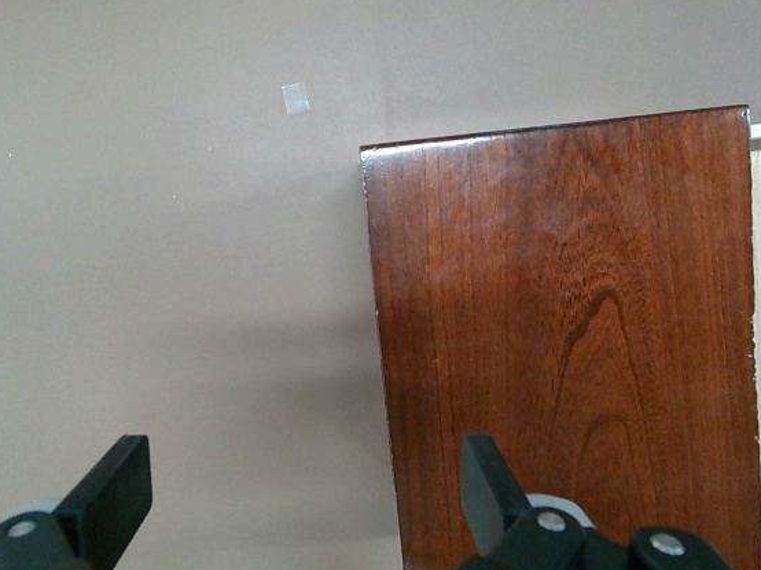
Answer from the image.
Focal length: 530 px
To bring the tool in line with the glossy mahogany-coloured wooden box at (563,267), nudge it right.
The remaining forward travel before the fingers are even with the glossy mahogany-coloured wooden box is 198 millimetres.
